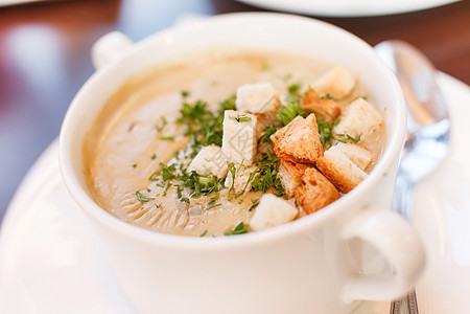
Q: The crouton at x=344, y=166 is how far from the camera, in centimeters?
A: 22.8 centimeters
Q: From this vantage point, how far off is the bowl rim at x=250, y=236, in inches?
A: 8.0 inches
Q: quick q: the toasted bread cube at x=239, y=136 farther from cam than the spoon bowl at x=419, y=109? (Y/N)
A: N
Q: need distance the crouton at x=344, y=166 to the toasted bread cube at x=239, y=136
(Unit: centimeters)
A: 3.8 centimeters
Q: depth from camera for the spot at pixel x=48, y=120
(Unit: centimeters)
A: 36.7 centimeters
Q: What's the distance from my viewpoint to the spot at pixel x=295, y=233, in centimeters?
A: 20.3 centimeters
